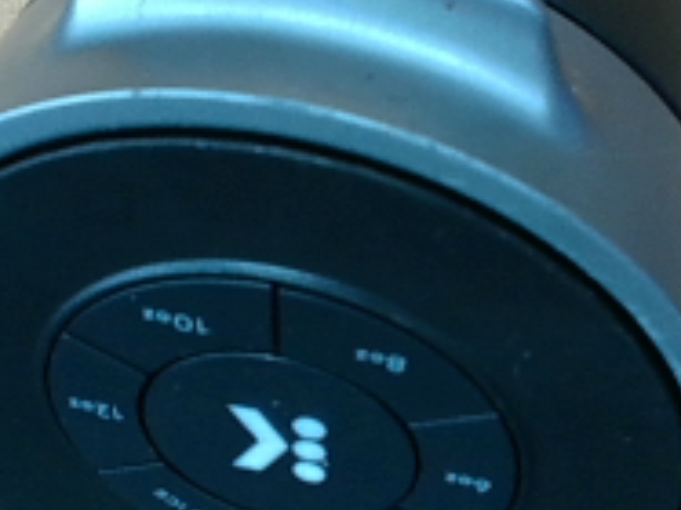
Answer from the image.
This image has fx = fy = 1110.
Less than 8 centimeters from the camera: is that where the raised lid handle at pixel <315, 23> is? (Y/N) N
